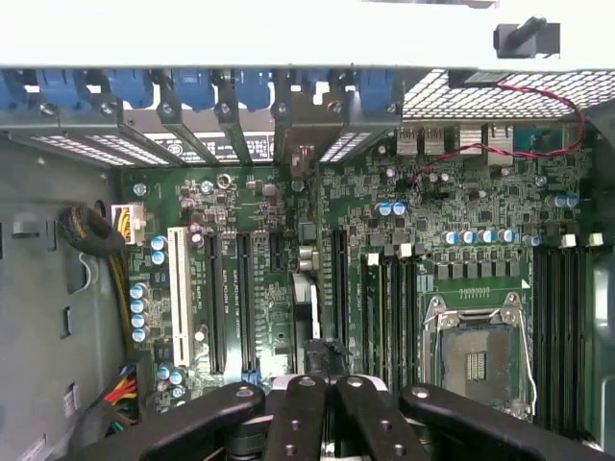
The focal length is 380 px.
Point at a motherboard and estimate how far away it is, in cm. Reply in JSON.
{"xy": [259, 259], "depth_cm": 24.8}
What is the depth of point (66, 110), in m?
0.129
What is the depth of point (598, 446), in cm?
27.7
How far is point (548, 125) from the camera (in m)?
0.238
